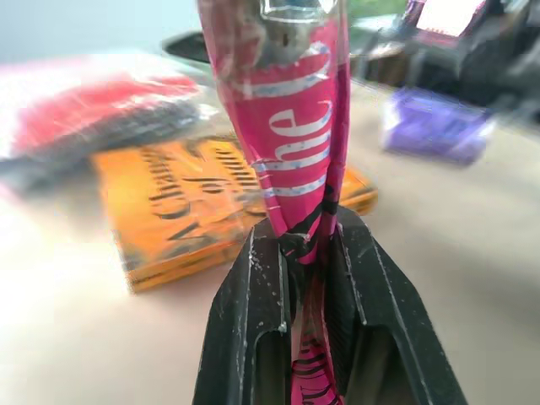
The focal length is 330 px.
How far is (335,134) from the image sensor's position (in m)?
0.063

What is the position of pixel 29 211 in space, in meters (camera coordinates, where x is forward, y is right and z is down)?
(0.232, -0.170, 0.005)

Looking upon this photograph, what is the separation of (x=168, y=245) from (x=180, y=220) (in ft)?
0.059

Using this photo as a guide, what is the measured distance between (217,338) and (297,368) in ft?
0.121

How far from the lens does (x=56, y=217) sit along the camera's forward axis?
228 mm

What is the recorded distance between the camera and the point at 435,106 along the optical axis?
0.380 m

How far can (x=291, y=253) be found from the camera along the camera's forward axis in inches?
2.65

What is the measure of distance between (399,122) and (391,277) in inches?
13.64

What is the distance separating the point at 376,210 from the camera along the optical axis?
0.286 meters

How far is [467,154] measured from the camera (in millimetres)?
374

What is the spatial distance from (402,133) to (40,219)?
1.132ft

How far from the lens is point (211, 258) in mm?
200

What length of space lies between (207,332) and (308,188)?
32 millimetres

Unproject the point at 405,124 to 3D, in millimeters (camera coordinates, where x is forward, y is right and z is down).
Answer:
(367, 150, -88)

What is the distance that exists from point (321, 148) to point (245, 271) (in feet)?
0.088

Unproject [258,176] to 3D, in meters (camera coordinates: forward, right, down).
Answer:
(0.063, -0.002, -0.005)

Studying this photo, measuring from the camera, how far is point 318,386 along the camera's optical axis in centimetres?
8.6

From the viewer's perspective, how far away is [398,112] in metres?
0.381
